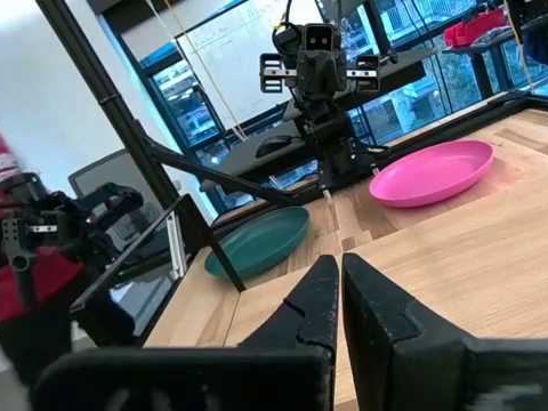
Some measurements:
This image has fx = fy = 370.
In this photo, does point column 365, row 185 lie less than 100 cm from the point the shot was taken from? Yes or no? Yes
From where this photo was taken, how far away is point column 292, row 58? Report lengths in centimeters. The estimated depth of point column 292, row 58 from the camera is 62.7 cm.
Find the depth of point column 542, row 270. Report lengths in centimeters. The z-distance from the camera to point column 542, row 270 is 25.8 cm.
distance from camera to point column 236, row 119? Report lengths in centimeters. Along the camera's viewing axis, point column 236, row 119 is 350.6 cm out.
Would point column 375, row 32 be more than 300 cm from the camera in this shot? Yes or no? No
